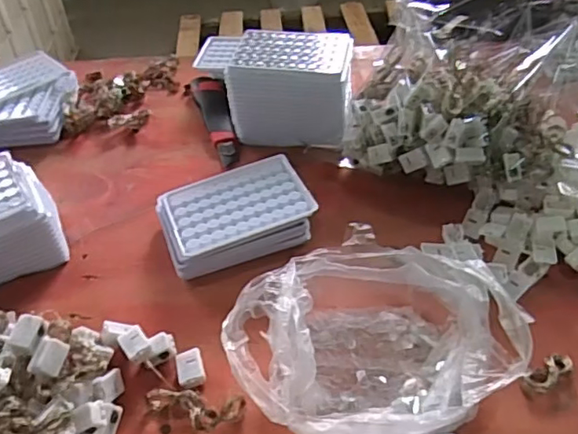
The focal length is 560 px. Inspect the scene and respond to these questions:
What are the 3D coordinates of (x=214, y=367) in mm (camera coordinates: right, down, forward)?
(-59, 120, 449)

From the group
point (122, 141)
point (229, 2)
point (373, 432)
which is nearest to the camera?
point (373, 432)

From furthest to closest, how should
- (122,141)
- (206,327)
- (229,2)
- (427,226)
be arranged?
(229,2)
(122,141)
(427,226)
(206,327)

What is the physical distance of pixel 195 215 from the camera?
52.8cm

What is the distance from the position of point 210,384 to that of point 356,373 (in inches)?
4.51

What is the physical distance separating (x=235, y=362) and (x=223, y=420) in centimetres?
4.2

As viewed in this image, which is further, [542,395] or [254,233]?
[254,233]

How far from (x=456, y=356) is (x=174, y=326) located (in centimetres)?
23.1

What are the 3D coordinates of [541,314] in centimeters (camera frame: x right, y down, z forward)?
(21.3, 8.2, 47.4)

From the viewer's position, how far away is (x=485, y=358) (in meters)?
0.403

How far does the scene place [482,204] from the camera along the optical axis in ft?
1.825

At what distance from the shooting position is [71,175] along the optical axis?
647 mm

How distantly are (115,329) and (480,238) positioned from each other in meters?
0.341

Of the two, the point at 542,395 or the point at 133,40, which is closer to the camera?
the point at 542,395

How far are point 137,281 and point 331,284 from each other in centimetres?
18.2

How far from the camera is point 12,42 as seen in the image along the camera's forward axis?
144.0 centimetres

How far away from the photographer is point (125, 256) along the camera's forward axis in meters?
0.549

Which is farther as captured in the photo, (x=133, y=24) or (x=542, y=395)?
(x=133, y=24)

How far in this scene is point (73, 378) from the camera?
1.331 feet

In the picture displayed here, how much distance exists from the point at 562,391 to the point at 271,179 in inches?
12.18

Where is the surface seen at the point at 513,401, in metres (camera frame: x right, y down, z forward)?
(0.168, 0.137, 0.420)

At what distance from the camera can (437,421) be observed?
1.231 feet

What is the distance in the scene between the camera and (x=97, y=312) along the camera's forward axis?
0.499 meters
